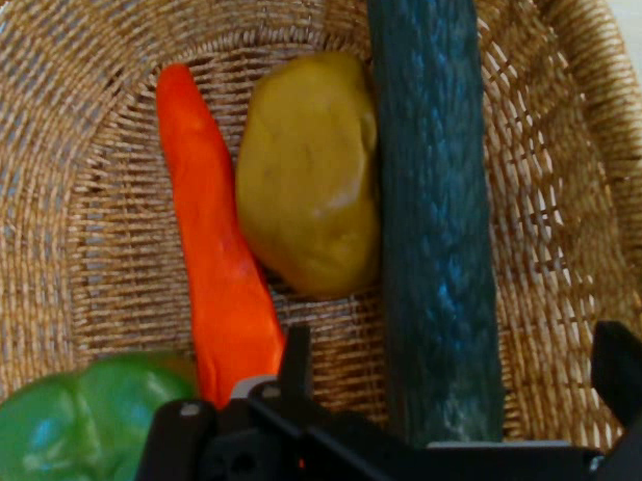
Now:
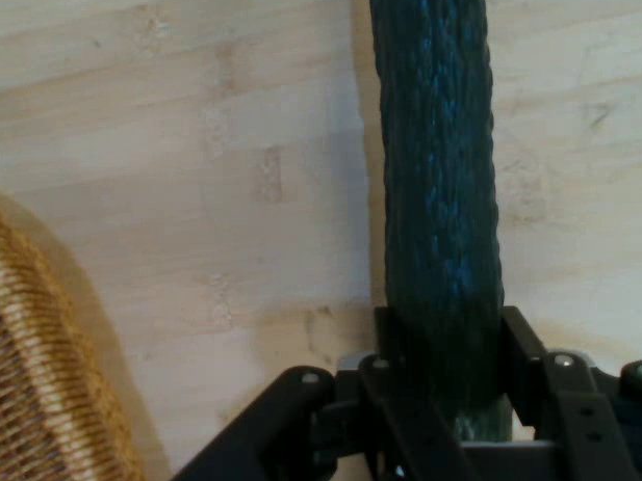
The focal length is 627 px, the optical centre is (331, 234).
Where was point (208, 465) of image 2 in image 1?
on the gripper
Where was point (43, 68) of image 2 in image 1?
out of view
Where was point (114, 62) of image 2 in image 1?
out of view
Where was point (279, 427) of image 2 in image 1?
on the gripper
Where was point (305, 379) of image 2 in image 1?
on the gripper
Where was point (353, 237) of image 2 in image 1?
out of view
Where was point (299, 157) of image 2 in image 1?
out of view
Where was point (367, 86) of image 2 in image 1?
out of view
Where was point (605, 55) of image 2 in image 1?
out of view
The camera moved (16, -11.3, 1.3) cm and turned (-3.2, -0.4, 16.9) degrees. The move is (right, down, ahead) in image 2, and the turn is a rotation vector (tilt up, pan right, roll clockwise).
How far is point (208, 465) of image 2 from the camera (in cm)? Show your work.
Same point in image 1: it moves with the camera, so can't triangulate
Estimated depth ≈ 10.3 cm
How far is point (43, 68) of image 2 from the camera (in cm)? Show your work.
Same point in image 1: out of view, so can't triangulate
Estimated depth ≈ 27.7 cm
